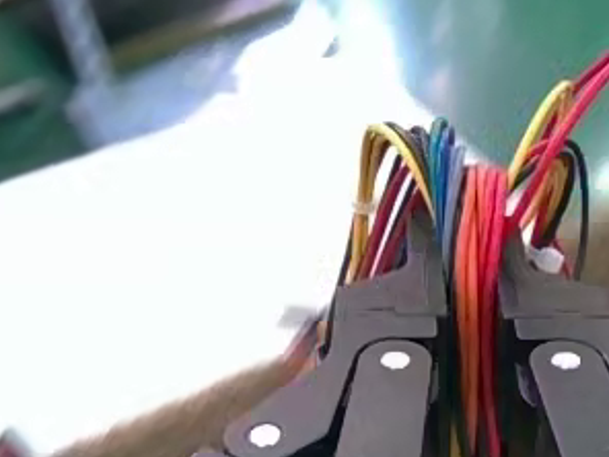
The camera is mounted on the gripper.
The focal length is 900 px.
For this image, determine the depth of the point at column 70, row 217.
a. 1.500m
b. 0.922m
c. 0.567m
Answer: b
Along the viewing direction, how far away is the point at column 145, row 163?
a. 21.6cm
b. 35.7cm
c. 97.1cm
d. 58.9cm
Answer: c
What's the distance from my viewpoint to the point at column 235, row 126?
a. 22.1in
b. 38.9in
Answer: b
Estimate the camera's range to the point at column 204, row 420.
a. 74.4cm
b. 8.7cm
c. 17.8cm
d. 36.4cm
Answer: d
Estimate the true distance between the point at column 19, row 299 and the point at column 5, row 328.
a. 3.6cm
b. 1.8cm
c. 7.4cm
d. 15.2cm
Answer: a
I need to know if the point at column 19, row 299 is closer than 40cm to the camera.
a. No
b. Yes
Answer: a
